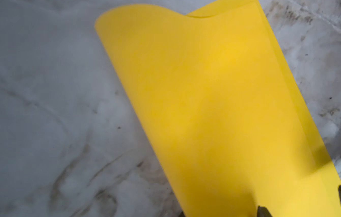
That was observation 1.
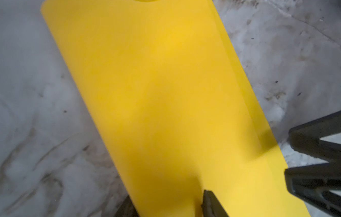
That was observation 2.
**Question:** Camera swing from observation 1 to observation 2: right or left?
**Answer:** Right

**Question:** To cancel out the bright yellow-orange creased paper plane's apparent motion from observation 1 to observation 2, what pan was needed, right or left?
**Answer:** Left

